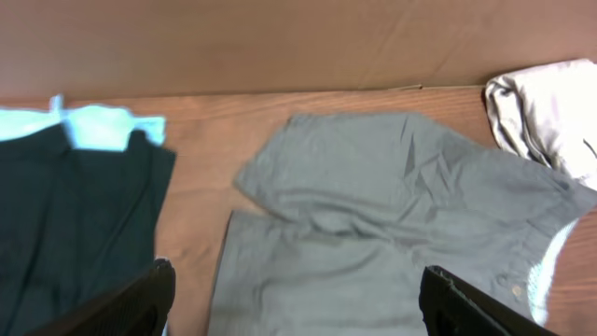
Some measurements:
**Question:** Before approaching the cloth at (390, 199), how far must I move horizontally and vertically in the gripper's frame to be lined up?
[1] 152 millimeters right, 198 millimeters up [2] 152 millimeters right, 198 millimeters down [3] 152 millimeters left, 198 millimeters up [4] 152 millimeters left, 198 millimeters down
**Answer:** 2

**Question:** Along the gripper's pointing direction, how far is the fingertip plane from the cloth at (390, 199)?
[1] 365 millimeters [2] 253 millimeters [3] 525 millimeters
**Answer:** 1

